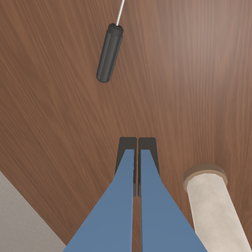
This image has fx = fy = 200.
Is point [50, 238] or the screwdriver @ [110, 50] the nearer one?
(a) point [50, 238]
(b) the screwdriver @ [110, 50]
b
Tell me the distance from the viewpoint to point [30, 7].
(a) 118.3 centimeters
(b) 251.8 centimeters
(c) 55.6 centimeters
(d) 26.1 centimeters
d
What's the depth of point [71, 12] in this frame?
(a) 26.0 centimeters
(b) 11.9 centimeters
a
how far away is point [35, 166] from the camera in this shot
(a) 44.1 centimeters
(b) 87.0 centimeters
a
dist point [50, 238] to the screwdriver @ [110, 50]?
(a) 442.6 centimeters
(b) 250.1 centimeters
b
